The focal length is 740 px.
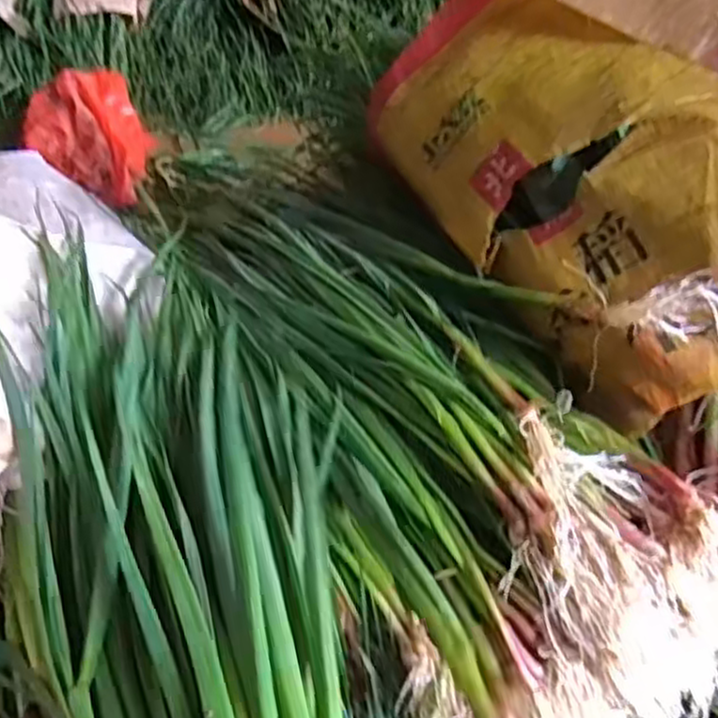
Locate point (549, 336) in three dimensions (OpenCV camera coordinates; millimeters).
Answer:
(154, -18, 597)

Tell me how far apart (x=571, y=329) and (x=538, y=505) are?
0.148 m

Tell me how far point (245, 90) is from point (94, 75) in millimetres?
408

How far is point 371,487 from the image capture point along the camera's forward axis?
0.567 meters

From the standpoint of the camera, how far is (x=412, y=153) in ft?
2.378

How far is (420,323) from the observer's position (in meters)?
0.624

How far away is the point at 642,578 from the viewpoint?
0.469m

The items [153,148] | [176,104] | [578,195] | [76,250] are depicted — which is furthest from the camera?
[176,104]

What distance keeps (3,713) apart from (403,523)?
29.0 centimetres

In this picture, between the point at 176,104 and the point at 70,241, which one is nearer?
the point at 70,241

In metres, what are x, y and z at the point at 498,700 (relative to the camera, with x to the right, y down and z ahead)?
(0.096, 0.235, 0.508)

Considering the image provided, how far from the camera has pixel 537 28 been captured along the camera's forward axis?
691 mm

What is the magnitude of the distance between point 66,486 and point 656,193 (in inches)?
18.78

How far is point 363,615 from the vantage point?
1.820ft

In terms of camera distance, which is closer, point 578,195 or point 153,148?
point 578,195

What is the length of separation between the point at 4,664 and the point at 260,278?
0.387 m

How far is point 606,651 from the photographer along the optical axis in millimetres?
477

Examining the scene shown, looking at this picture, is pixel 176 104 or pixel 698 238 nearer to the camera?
pixel 698 238

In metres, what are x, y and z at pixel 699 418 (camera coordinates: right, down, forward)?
(0.248, 0.043, 0.537)

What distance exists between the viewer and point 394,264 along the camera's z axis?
0.693 m

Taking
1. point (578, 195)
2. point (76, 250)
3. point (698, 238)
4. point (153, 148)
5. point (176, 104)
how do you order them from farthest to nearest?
1. point (176, 104)
2. point (153, 148)
3. point (76, 250)
4. point (578, 195)
5. point (698, 238)

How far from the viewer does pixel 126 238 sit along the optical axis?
77.0 centimetres

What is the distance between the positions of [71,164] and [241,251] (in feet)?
3.245
